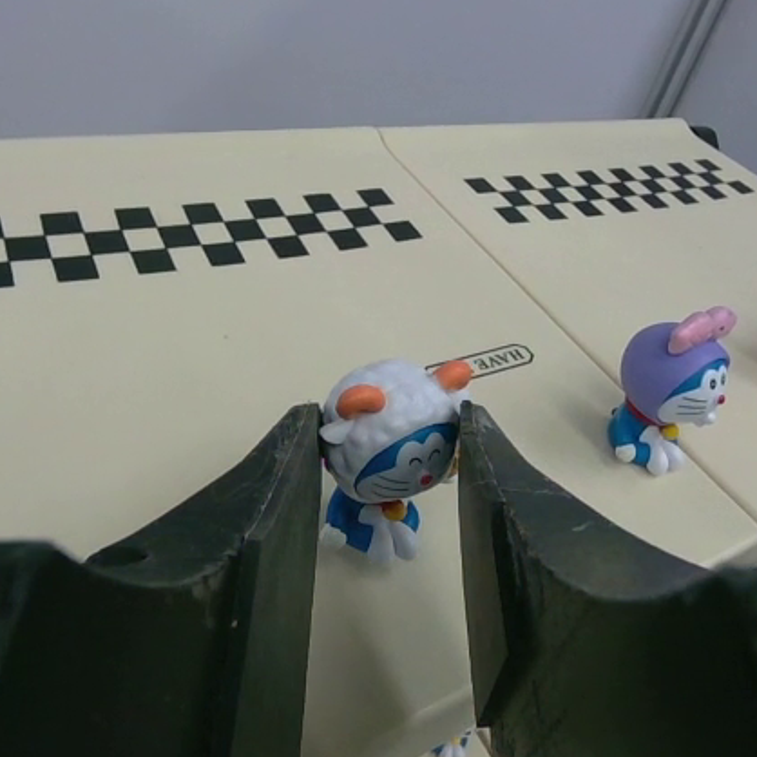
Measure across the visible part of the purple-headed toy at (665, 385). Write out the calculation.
Physical size ≈ 2.7 cm
Edge pixels: (622, 377), (725, 397)
Size in pixels = sqrt((725 - 622)^2 + (397 - 377)^2) = 105 px
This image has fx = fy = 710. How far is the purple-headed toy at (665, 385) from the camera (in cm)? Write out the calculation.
Distance = focal length * physical size / size in pixels = 710 * 2.7 / 105 = 18.3 cm
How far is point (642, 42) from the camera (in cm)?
77.6
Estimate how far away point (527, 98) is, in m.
0.724
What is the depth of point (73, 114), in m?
0.469
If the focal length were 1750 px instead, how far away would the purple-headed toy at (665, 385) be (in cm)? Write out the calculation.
Distance = focal length * physical size / size in pixels = 1750 * 2.7 / 105 = 45.0 cm
